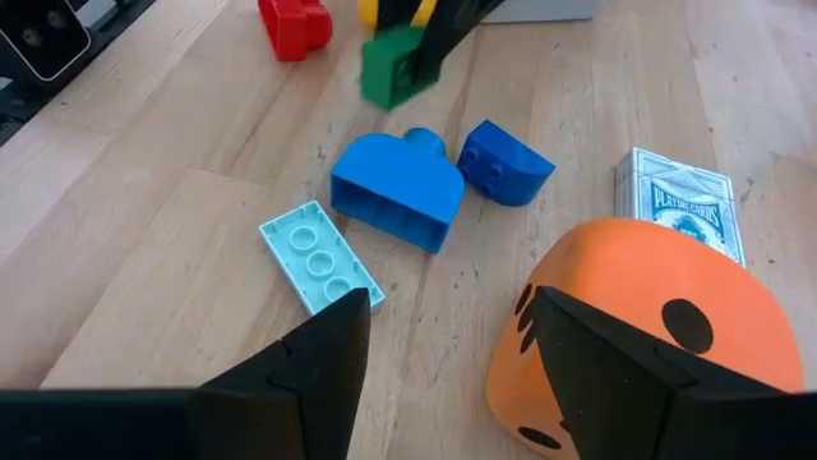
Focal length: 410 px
- Does the green block at (389, 84) fail to be farther from the camera than the orange dotted die at (626, 263)?
- No
- If the photo were rotated 180 degrees, would the green block at (389, 84) be to the right or left of the orange dotted die at (626, 263)?
- Right
- If the orange dotted die at (626, 263) is going to bump into the blue block at (319, 262) by moving sideways, it has to move which way in the picture, left or right?
- Left
- If the items were listed from top to bottom as they appear in the image, would the green block at (389, 84) come after the blue block at (319, 262)?
- No
- With view-space z negative in front of the camera, would the green block at (389, 84) or the orange dotted die at (626, 263) have a z of smaller magnitude? Answer the green block at (389, 84) or the orange dotted die at (626, 263).
- The orange dotted die
